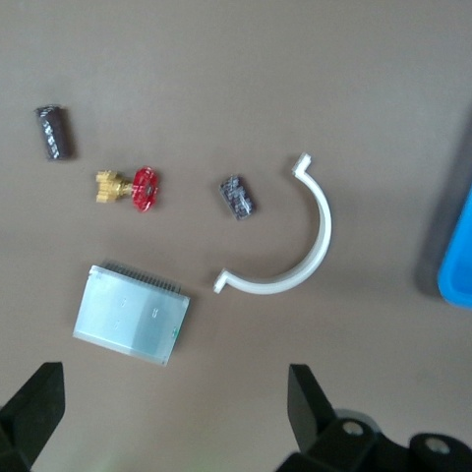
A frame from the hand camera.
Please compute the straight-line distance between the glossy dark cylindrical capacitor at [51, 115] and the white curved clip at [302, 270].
35.9 centimeters
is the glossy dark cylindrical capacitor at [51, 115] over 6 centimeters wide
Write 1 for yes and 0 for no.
0
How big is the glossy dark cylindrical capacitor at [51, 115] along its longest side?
6.4 centimeters
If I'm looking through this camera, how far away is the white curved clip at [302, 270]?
48.4 centimeters
